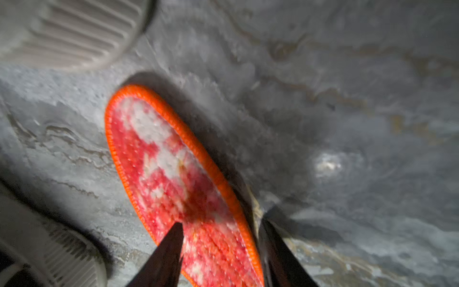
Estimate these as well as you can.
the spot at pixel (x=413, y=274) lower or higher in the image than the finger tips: lower
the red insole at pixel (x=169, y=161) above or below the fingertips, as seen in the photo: above
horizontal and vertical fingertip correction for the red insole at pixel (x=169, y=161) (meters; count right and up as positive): (-0.030, 0.038)
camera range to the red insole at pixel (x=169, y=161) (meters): 0.089
